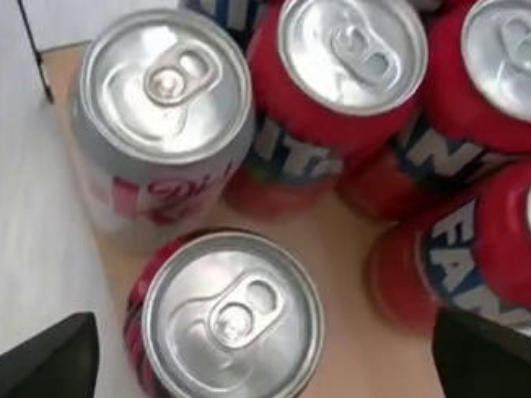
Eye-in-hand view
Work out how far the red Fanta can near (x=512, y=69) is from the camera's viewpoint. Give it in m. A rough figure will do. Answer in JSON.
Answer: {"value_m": 0.19}
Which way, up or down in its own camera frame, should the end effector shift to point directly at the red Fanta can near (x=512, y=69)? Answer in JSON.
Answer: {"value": "up"}
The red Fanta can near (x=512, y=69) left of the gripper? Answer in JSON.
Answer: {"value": false}
